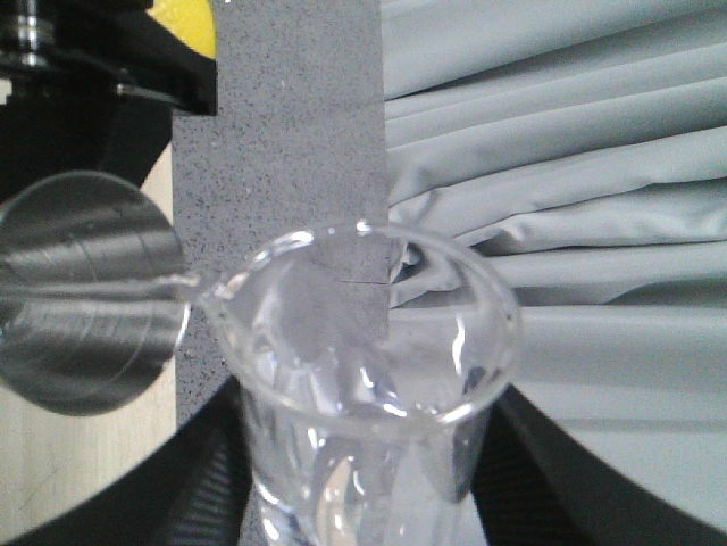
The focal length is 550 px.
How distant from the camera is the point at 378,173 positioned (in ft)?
1.924

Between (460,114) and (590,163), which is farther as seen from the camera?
(460,114)

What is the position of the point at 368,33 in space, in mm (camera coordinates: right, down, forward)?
(1, -237, 583)

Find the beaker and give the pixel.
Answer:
[364,365]

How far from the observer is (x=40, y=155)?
127mm

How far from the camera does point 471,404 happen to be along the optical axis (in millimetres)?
108

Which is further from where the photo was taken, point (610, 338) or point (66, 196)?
point (610, 338)

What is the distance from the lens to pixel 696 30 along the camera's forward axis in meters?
0.510

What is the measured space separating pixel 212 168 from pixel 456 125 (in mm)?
302

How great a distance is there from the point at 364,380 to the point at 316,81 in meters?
0.380

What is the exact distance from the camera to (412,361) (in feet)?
0.521

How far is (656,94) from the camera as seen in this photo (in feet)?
1.594

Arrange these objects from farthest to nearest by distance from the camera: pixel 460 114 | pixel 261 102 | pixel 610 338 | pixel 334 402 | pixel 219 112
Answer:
pixel 460 114 > pixel 610 338 > pixel 261 102 > pixel 219 112 > pixel 334 402

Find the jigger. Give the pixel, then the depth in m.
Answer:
[86, 290], 0.116 m

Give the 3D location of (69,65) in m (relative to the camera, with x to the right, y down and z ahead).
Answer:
(-0.065, -0.043, 0.123)

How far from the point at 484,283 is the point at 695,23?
308mm

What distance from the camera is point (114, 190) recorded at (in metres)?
0.116

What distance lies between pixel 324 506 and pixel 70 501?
174 millimetres

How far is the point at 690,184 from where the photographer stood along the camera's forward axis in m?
0.487
